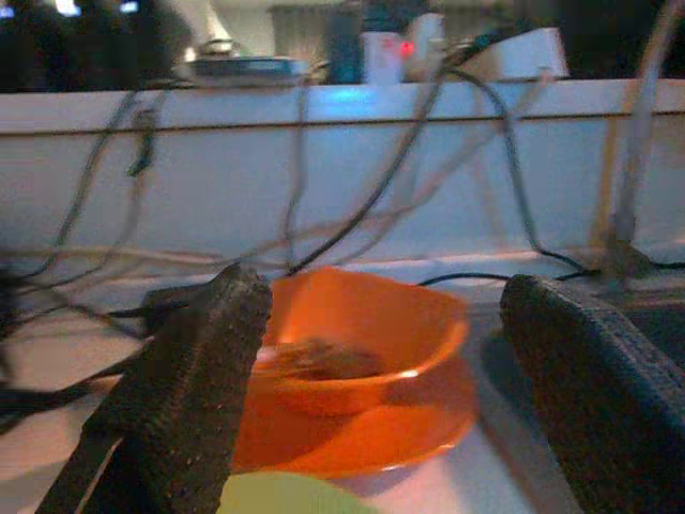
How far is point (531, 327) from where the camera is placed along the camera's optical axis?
0.295 ft

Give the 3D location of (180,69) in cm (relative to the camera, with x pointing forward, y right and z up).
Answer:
(41.5, -16.1, 18.7)

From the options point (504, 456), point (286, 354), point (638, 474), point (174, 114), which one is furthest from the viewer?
point (174, 114)

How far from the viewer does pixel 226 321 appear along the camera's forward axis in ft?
0.26

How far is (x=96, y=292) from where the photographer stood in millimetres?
479

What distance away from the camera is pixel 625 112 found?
49.3 centimetres

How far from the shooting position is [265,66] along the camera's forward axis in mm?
403

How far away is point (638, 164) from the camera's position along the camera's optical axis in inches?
18.85

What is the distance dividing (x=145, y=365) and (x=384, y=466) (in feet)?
0.68

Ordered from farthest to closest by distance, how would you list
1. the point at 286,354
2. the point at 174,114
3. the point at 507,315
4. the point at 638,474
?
the point at 174,114 → the point at 286,354 → the point at 507,315 → the point at 638,474

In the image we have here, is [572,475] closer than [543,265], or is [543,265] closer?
[572,475]

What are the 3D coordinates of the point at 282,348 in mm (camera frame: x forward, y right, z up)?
(332, -50, -66)

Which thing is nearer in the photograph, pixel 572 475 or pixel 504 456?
pixel 572 475

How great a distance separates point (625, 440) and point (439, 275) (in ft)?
1.57

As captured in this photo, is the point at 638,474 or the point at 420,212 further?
the point at 420,212

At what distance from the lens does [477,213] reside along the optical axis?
0.52 meters

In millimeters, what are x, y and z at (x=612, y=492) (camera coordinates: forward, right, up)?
(65, 40, -35)

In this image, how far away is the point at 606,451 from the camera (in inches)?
2.62

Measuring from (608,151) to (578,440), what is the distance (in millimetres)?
543

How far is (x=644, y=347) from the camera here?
67 mm

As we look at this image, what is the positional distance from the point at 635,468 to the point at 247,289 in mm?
74

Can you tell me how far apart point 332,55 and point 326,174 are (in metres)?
0.15
